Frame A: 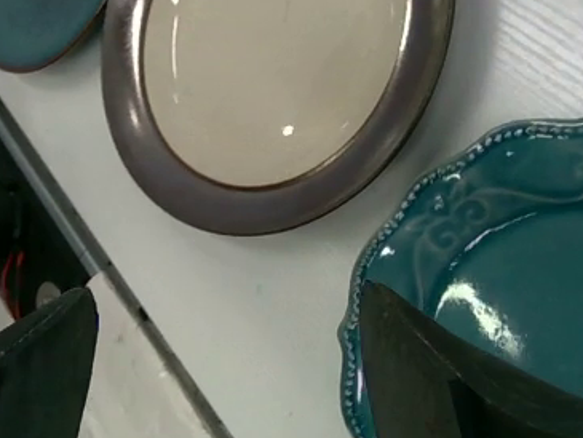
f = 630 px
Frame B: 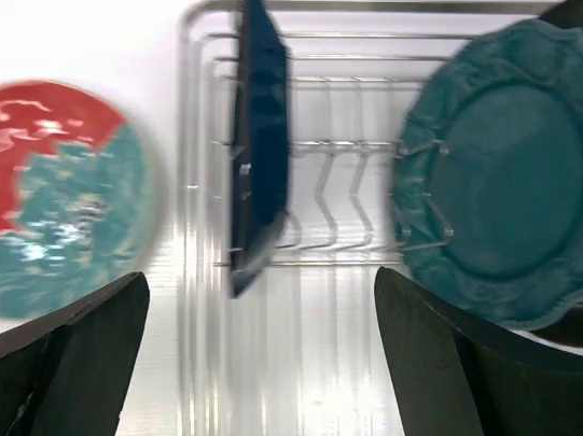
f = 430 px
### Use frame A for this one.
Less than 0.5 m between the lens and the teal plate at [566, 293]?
yep

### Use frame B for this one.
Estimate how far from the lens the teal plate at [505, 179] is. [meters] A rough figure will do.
0.29

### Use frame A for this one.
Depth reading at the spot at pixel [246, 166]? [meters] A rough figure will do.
0.35

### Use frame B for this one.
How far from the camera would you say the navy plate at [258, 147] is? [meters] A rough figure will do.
0.23

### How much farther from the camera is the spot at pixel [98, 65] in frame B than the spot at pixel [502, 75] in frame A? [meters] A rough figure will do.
0.12

